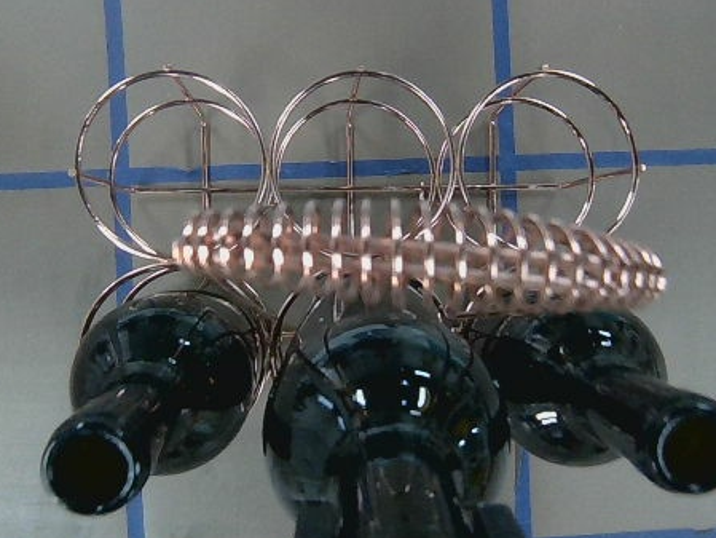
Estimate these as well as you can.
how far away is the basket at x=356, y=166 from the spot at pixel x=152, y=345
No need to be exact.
approximately 8 inches
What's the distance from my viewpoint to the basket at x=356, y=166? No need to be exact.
approximately 18 inches
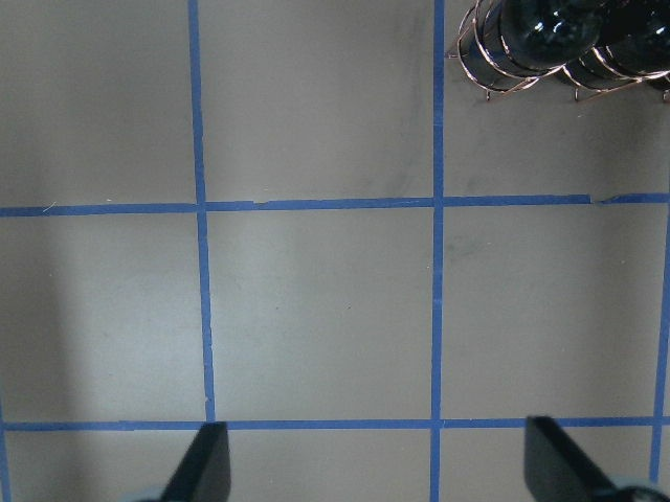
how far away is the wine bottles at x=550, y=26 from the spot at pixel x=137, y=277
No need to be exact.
approximately 17 inches
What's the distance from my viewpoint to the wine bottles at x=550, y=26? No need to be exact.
approximately 12 inches
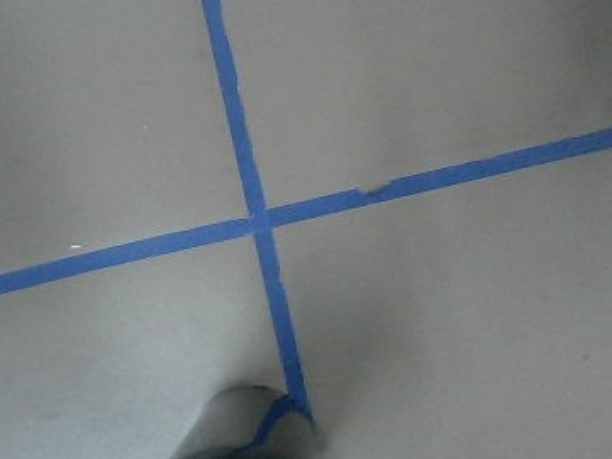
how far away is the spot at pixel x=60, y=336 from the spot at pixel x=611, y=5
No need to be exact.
approximately 13 inches
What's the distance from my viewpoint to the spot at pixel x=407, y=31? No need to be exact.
approximately 16 inches
